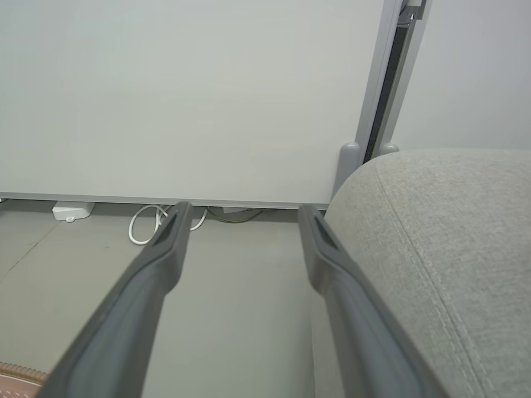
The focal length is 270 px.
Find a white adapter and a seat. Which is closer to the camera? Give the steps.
White adapter: pixel (73, 210), depth ≈ 74.0 cm
Seat: pixel (448, 231), depth ≈ 18.6 cm
Comparison: 18.6 < 74.0
Closer: seat
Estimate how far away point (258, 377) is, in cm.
42.5
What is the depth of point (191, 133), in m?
0.588
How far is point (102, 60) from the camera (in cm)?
51.4
